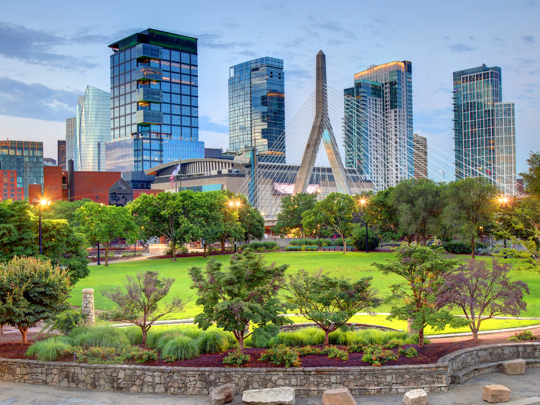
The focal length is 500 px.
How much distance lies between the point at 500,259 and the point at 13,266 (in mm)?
35148

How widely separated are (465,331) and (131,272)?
106 feet

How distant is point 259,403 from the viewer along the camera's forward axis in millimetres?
13190

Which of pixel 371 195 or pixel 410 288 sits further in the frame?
pixel 371 195

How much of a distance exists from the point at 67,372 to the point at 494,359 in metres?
13.8

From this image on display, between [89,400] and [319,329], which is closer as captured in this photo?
[89,400]

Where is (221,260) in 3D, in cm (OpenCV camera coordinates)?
(-529, 637, 5484)

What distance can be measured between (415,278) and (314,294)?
12.1 ft

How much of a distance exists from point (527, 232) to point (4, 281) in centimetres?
3551

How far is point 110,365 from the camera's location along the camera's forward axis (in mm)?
15027

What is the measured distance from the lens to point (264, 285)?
1680 centimetres

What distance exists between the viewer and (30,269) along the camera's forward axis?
18505mm

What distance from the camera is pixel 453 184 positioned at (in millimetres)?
56363

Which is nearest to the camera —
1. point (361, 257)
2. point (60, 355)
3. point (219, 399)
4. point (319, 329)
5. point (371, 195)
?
point (219, 399)

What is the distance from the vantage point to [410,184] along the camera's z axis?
6179 centimetres

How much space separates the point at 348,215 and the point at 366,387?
56.1 meters

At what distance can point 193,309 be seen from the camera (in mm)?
26406

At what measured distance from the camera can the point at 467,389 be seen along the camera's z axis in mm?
14322

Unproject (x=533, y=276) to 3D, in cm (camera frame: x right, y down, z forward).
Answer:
(2132, 598, 3913)

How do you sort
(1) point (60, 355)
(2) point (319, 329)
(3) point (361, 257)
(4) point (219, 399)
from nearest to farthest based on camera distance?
(4) point (219, 399) < (1) point (60, 355) < (2) point (319, 329) < (3) point (361, 257)

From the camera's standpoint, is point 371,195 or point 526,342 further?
point 371,195

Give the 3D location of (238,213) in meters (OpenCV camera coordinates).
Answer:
(-4.30, 1.45, 67.75)

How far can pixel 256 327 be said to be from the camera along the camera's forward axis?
59.6 feet
